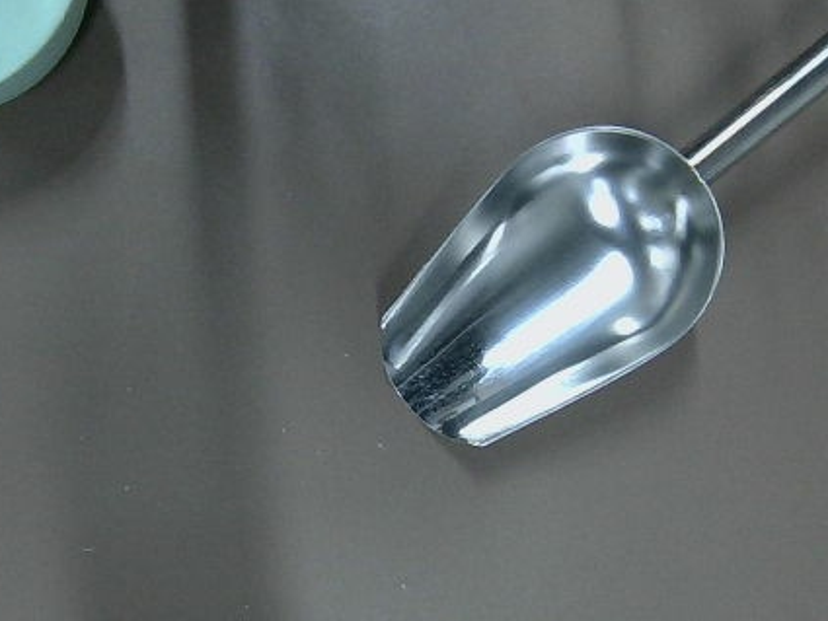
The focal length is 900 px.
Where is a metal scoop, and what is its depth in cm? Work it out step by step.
Position in the image: (581, 267)
Edges: (593, 126), (708, 298)
Span in the image = √((708 - 593)² + (298 - 126)²) = 207 px
Actual span ≈ 8.3 cm
Distance from the camera = focal length × actual span / span in the image = 900 × 8.3 / 207 = 36.1 cm
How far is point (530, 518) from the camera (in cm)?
39.6
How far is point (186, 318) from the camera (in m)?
0.405
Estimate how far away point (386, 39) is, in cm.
40.7
